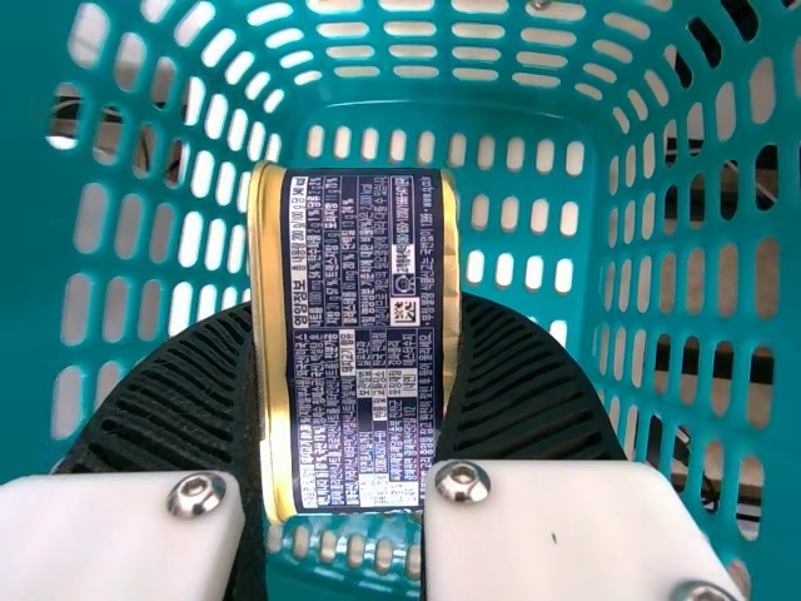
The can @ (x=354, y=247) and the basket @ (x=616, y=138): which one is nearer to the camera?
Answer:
The can.
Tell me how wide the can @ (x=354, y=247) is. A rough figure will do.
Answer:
5 cm.
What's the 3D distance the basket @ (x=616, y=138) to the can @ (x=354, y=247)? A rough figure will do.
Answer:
22 cm.
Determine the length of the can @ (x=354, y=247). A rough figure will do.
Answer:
8 cm.
